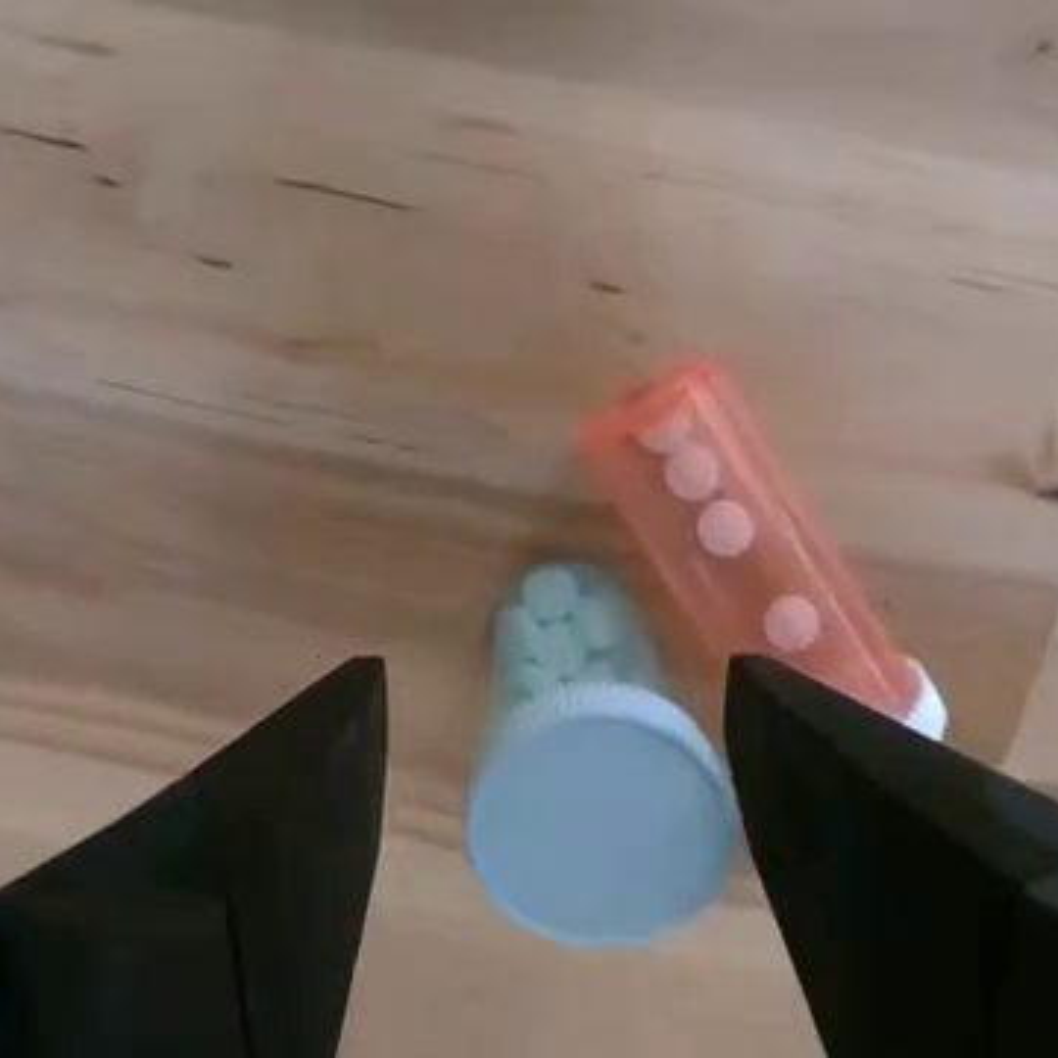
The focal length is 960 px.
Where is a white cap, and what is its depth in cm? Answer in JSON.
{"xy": [601, 806], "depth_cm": 10.2}
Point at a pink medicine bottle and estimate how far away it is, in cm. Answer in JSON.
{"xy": [686, 471], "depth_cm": 14.6}
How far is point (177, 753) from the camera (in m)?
0.162
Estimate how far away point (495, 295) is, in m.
0.142
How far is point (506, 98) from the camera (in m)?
0.136
